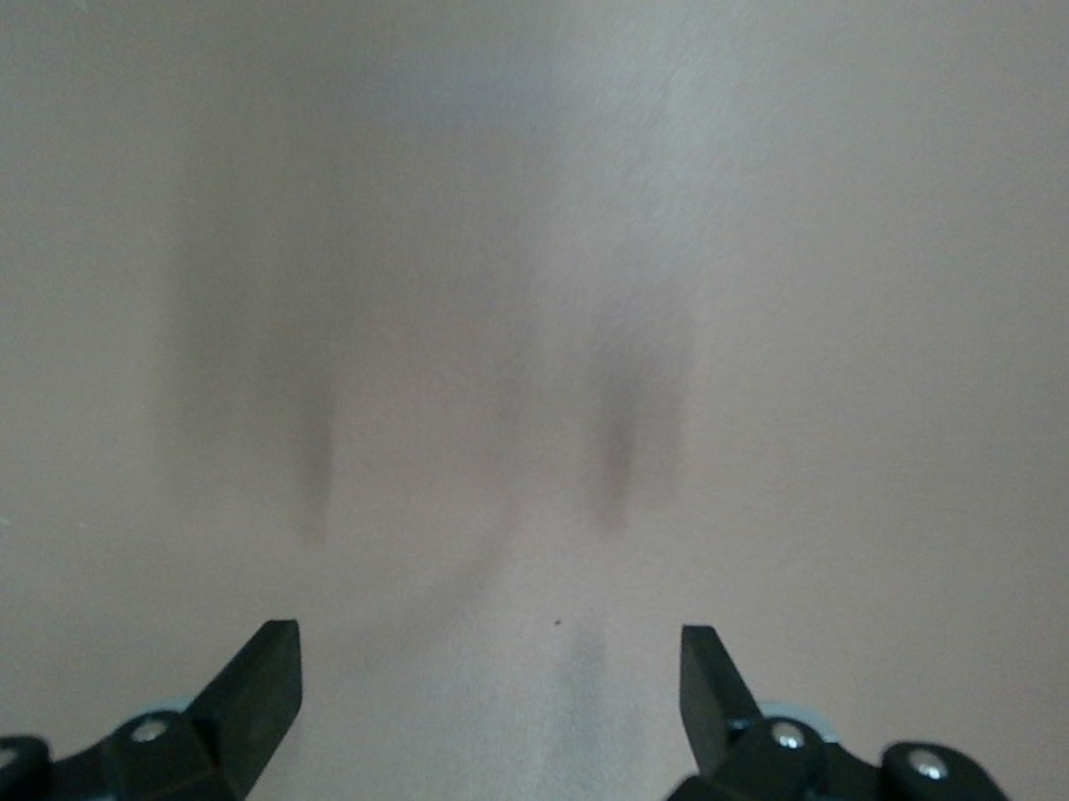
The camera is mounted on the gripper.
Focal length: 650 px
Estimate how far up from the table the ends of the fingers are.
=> 3.1 cm
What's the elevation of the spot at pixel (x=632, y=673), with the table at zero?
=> 0.0 cm
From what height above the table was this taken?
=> 19.6 cm
